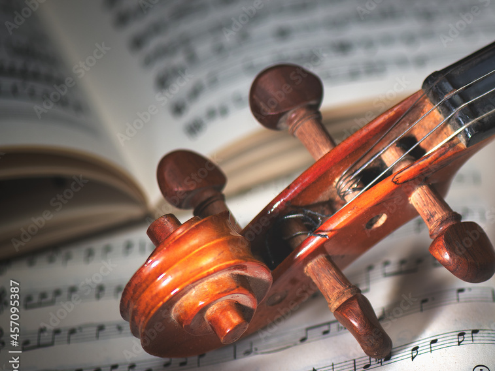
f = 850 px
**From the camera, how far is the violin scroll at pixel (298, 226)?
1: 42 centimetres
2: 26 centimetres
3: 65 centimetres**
2

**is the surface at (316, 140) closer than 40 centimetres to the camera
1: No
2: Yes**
2

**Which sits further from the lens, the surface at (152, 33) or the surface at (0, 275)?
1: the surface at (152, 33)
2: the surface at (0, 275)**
1

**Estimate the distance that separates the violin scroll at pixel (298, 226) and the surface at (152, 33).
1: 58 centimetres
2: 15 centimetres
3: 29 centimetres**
2

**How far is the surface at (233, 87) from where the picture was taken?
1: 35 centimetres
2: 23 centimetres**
1

